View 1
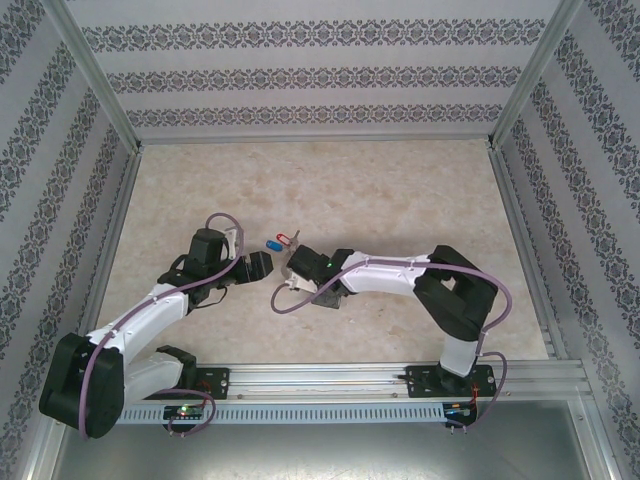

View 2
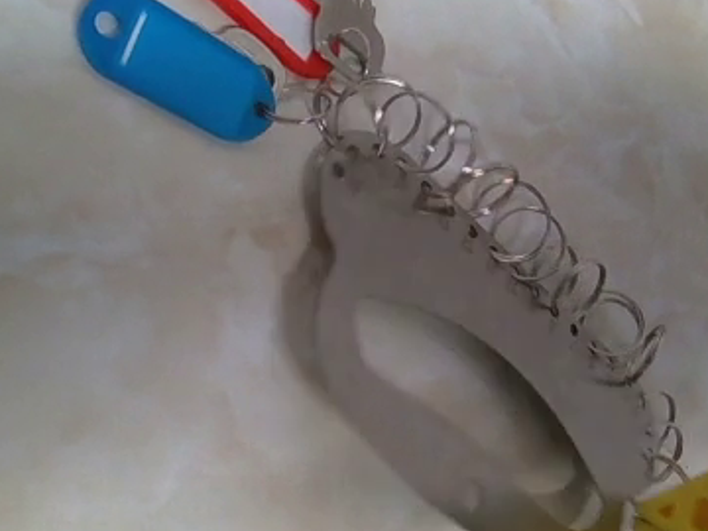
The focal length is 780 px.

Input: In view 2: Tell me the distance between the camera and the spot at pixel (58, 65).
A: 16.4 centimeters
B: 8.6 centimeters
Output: A
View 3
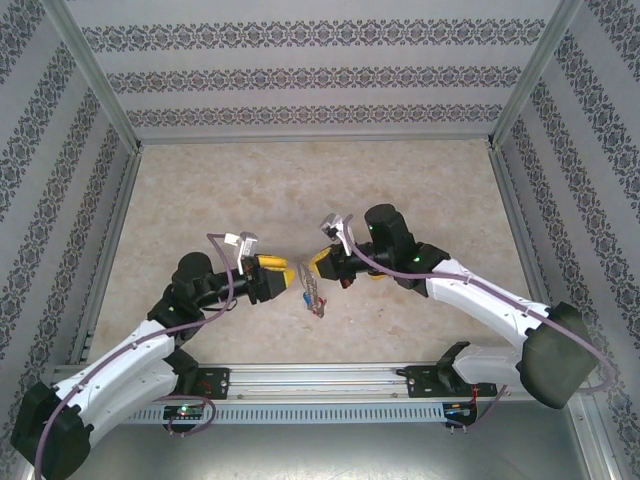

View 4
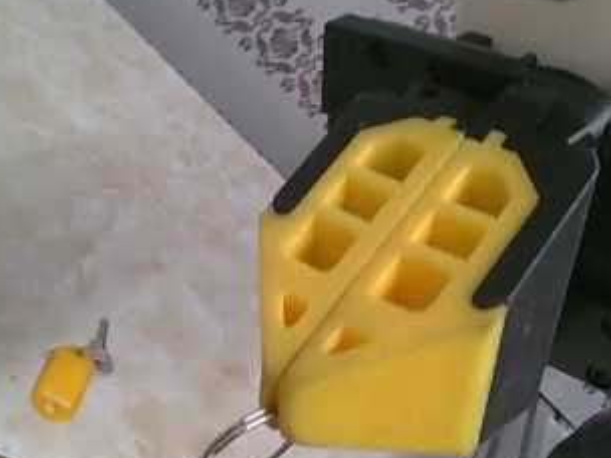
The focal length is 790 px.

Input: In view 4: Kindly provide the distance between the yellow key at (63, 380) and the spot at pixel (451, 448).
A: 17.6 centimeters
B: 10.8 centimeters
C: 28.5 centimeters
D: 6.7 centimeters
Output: C
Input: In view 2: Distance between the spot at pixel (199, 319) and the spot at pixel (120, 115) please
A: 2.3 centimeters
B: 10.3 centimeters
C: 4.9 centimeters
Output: C
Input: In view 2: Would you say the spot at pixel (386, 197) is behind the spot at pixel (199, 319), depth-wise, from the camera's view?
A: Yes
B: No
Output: A
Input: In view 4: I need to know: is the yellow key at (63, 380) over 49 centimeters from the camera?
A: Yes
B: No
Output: B
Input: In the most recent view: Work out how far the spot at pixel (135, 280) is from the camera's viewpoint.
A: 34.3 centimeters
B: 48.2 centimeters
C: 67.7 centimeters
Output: B
